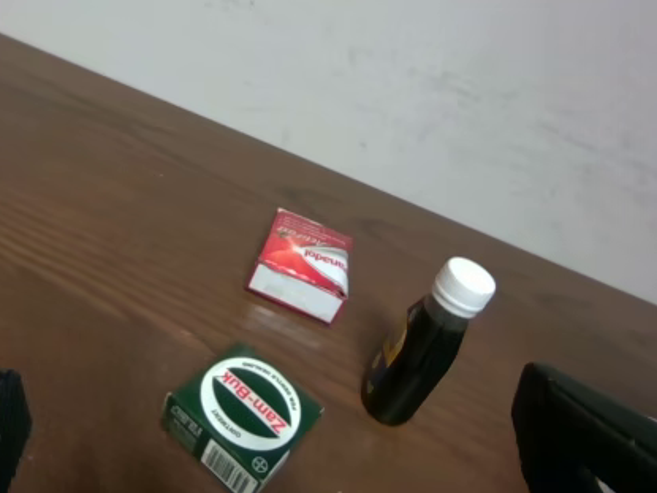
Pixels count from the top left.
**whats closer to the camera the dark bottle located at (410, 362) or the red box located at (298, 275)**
dark bottle

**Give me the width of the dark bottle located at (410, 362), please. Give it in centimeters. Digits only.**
3.3

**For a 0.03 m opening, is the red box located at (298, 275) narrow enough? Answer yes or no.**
no

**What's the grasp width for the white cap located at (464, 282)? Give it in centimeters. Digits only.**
2.9

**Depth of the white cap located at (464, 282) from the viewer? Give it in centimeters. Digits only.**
27.7

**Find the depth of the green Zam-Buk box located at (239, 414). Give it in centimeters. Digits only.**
25.8

